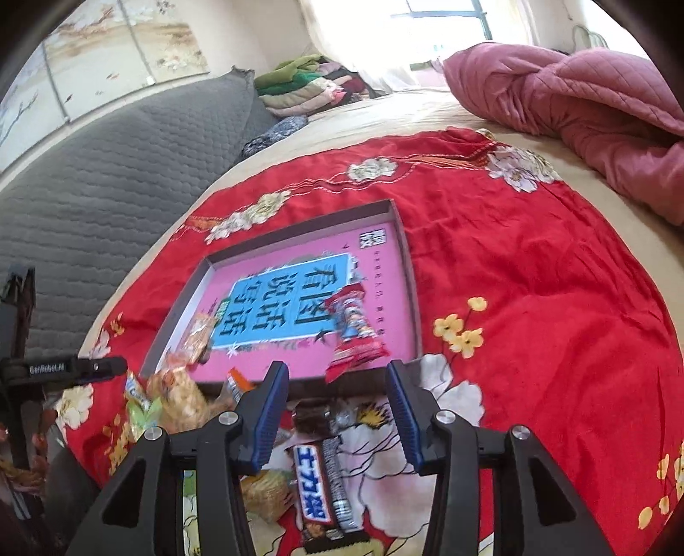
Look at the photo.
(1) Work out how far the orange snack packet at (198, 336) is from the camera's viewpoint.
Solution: Around 0.271 m.
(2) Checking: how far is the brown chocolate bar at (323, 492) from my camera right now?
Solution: 0.127 m.
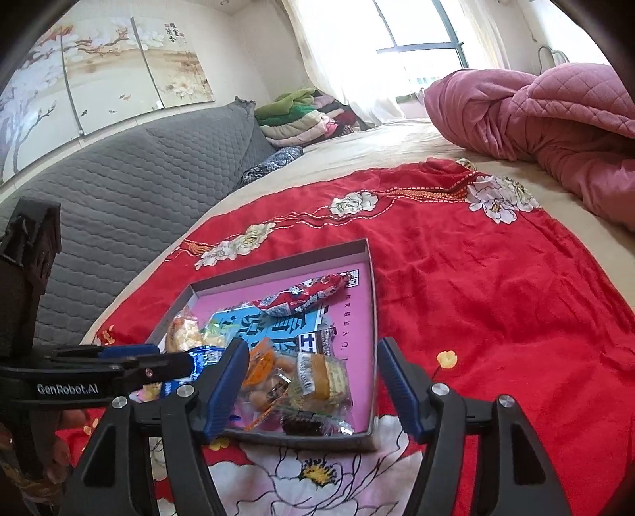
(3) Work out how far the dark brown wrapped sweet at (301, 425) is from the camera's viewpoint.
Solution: Around 0.134 m.
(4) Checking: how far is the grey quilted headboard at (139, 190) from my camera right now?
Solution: 0.730 m.
